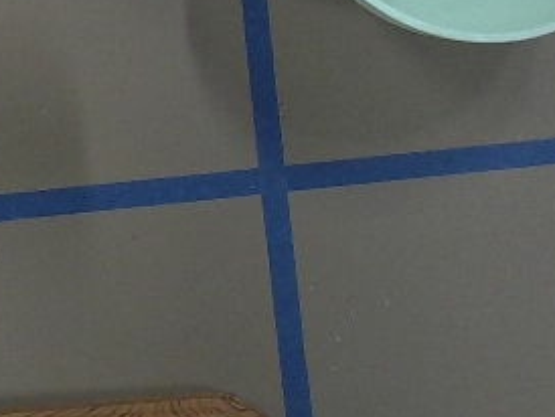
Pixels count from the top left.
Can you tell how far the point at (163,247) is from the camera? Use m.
0.353 m

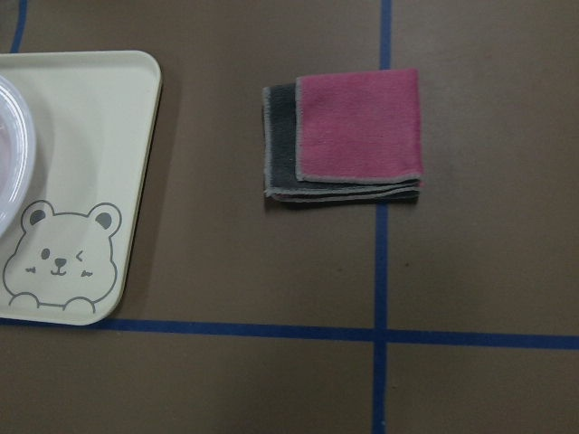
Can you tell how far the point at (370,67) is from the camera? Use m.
0.392 m

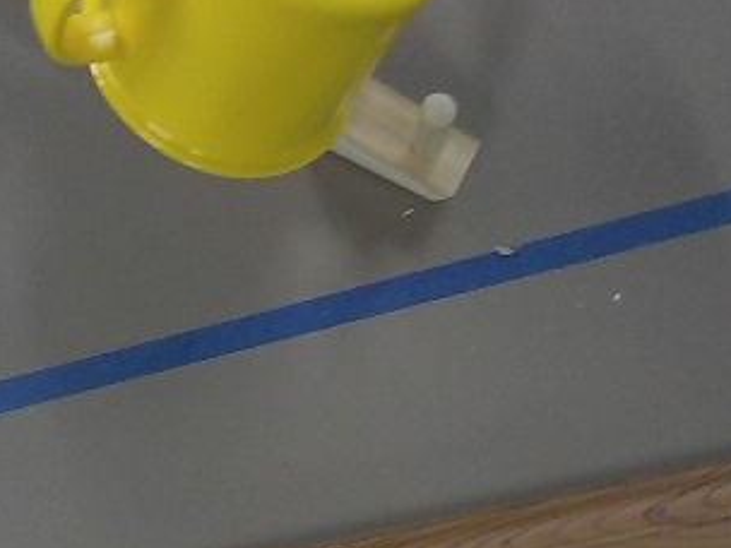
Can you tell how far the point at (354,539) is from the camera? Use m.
0.331 m

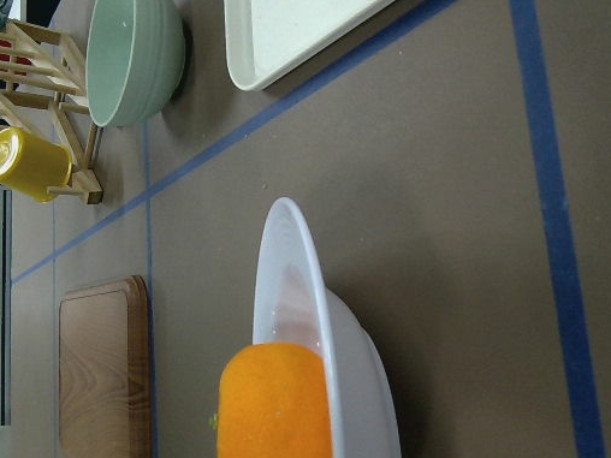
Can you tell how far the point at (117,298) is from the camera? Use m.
0.551 m

